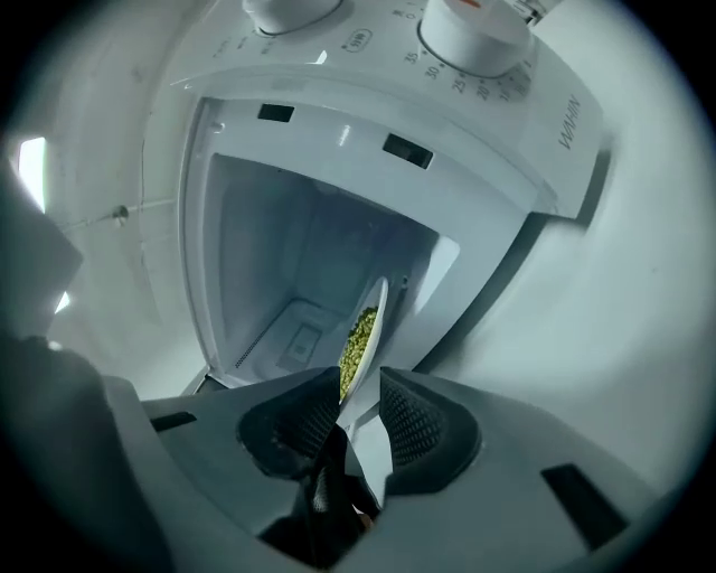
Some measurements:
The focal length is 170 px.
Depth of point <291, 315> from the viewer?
Roughly 0.377 m.

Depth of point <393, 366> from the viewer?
Roughly 0.138 m.

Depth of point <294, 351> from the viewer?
Roughly 0.321 m.

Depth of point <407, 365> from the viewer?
Roughly 0.136 m.

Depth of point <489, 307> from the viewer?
Roughly 0.106 m.

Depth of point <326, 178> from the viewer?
Roughly 0.084 m.

